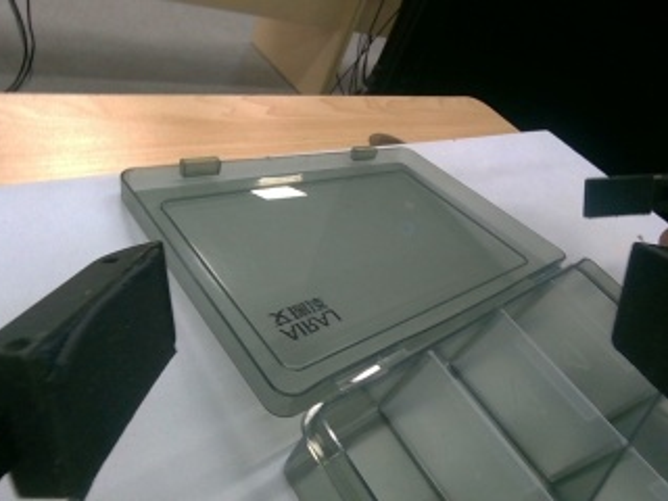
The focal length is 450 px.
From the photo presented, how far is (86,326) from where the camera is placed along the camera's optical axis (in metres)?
0.064

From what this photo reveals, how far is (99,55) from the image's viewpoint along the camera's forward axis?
1.586 metres

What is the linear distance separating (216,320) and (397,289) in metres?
0.099

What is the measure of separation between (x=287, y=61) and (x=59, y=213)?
6.369ft

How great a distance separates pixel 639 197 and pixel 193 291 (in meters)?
0.252

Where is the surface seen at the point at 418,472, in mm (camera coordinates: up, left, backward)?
(-81, -31, -163)

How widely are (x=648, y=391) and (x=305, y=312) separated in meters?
0.152

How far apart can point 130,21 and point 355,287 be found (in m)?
2.041

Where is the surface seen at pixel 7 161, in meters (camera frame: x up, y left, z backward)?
(0.044, 0.162, -0.228)

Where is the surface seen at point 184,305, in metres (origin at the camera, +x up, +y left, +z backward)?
(-0.022, 0.059, -0.182)

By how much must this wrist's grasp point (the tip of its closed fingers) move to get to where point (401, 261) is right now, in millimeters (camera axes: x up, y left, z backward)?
(-4, -25, -137)

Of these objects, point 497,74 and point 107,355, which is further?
point 497,74

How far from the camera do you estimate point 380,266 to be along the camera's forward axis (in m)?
0.240

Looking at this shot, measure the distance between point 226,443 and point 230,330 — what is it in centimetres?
3.7

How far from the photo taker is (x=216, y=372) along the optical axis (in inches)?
6.55

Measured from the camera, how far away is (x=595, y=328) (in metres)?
0.203

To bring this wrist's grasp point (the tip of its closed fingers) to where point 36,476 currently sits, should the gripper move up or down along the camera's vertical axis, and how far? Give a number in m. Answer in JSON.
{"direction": "down", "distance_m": 0.028}

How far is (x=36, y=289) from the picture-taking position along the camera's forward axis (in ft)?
0.536

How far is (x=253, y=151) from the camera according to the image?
0.319 metres

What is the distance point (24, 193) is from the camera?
0.626ft

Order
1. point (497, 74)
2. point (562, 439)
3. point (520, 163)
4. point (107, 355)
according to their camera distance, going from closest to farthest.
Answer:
point (107, 355), point (562, 439), point (520, 163), point (497, 74)

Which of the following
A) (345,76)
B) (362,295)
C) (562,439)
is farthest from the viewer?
(345,76)

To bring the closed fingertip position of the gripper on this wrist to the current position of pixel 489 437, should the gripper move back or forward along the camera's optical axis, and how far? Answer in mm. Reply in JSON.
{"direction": "forward", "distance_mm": 29}

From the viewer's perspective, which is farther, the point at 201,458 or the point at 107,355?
the point at 201,458

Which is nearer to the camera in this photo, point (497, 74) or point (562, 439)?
point (562, 439)

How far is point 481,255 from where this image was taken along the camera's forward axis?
0.277m

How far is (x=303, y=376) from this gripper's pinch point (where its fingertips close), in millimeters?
65
